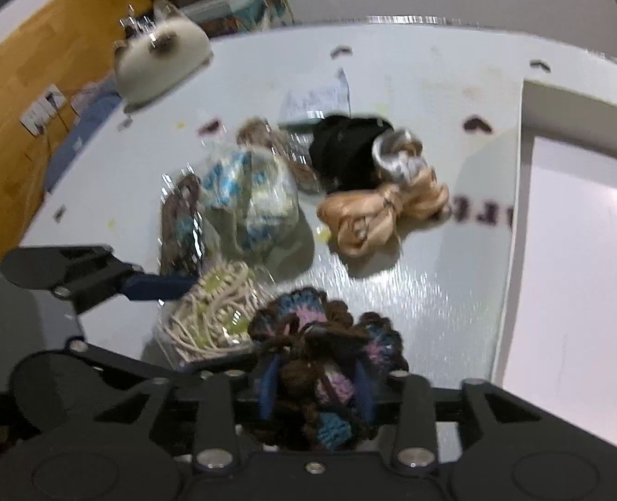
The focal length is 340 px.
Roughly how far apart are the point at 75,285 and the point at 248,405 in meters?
0.136

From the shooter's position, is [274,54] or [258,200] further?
[274,54]

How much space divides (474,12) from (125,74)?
98.5 centimetres

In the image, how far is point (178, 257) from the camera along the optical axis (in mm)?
271

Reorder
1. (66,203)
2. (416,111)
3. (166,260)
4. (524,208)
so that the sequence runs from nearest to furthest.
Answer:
(524,208) < (166,260) < (416,111) < (66,203)

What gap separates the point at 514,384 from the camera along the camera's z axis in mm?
162

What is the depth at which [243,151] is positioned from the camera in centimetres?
23.4

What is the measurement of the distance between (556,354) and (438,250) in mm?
108

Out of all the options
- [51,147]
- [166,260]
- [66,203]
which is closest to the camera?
[166,260]

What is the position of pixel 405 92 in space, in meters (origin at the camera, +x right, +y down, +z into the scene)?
(0.102, -0.170, 0.328)

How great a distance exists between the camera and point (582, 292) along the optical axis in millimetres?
174

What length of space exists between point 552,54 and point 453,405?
0.489m

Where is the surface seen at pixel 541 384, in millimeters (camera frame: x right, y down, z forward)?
(138, 77, 156)

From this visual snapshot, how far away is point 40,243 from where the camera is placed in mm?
399

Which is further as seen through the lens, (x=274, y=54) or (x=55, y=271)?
(x=274, y=54)

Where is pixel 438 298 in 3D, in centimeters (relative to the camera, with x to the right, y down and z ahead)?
(8.4, 3.0, 20.8)

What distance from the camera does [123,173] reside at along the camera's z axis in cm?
40.3

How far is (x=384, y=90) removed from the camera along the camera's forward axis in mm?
338

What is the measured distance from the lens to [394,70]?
357 mm

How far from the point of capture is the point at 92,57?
909 mm

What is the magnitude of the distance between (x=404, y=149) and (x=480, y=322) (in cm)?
13.2

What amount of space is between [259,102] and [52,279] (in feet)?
1.047
